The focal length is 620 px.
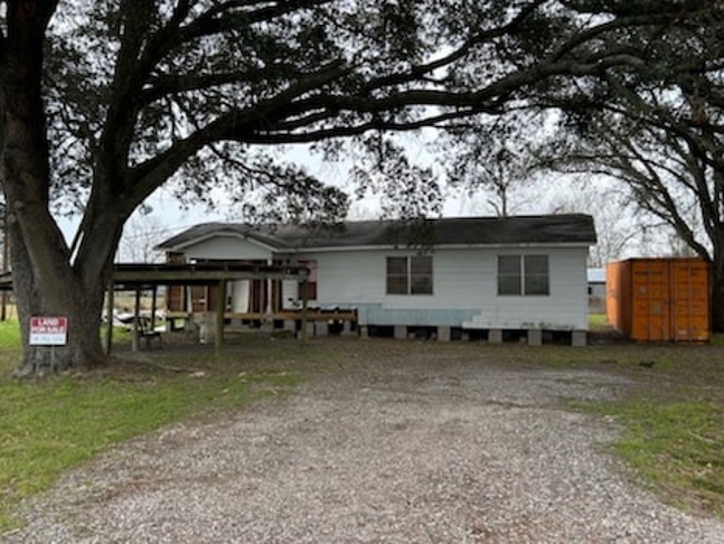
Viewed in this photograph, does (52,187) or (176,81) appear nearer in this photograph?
(176,81)

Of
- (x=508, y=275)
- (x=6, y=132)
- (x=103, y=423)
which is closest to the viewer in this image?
(x=103, y=423)

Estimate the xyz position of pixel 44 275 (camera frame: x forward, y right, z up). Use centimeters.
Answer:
(903, -477, -6)

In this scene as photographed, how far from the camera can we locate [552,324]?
15.8 m

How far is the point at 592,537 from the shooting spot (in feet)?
11.6

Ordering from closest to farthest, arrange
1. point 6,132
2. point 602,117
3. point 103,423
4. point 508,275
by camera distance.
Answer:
point 103,423
point 6,132
point 602,117
point 508,275

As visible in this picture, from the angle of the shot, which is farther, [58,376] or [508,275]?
[508,275]

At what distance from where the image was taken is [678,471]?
4.87 meters

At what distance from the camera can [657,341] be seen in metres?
16.7

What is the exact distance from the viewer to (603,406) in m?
7.48

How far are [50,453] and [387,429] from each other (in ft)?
10.0

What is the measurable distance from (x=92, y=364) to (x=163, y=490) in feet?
19.1

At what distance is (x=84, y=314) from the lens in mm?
9444

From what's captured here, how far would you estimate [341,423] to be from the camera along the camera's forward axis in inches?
251

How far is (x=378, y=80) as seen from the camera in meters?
10.3

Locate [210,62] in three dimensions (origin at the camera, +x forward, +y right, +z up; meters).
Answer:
(10.10, -2.51, 3.46)

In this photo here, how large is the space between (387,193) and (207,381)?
6.08 meters

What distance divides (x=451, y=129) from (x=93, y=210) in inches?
267

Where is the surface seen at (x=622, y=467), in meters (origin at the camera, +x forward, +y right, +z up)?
(4.92, 2.02, -1.52)

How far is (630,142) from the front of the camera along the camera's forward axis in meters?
18.7

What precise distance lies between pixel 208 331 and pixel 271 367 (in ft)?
19.1

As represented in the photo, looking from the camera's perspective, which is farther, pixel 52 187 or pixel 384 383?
pixel 52 187

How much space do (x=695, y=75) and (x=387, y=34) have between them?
4.31 m
